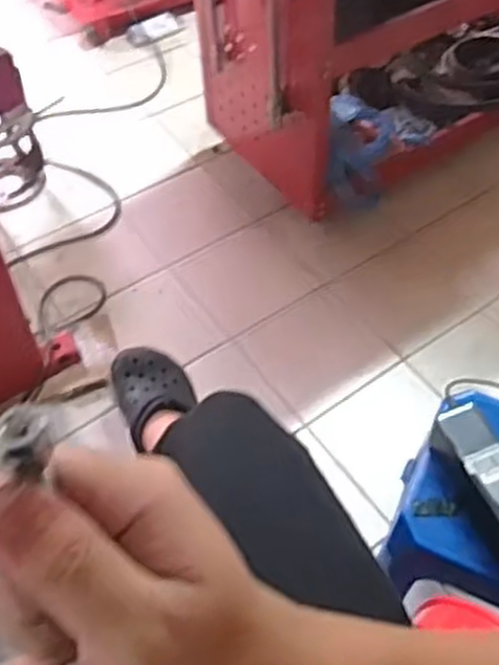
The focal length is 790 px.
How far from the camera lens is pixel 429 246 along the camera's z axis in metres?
1.54

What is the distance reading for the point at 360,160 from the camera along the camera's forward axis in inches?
56.09

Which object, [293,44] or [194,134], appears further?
[194,134]

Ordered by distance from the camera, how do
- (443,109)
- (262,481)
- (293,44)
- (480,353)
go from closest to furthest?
1. (262,481)
2. (293,44)
3. (480,353)
4. (443,109)

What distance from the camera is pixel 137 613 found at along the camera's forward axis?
221mm

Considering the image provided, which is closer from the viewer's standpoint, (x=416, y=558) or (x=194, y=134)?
(x=416, y=558)

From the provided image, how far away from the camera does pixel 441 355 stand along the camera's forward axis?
134.4 centimetres

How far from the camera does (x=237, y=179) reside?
172.9cm

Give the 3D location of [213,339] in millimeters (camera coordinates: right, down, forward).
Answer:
(-60, 9, 1351)

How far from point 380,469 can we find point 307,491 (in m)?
0.62

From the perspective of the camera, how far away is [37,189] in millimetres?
1615

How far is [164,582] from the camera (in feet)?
0.74

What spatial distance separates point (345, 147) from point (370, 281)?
26.0cm

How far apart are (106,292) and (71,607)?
1238mm

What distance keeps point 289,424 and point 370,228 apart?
0.53 m

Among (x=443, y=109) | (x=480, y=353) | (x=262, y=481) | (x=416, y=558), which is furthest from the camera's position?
(x=443, y=109)

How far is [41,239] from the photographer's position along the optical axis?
59.90 inches

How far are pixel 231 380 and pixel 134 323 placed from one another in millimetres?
205

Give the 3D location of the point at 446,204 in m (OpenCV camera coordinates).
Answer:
(0.413, -0.268, 1.623)

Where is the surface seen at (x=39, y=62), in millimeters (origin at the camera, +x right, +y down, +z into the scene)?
(-552, -709, 2040)

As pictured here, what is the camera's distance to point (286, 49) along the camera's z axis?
1.22 metres

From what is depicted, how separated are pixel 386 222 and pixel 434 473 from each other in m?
0.80

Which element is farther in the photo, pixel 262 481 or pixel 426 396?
pixel 426 396
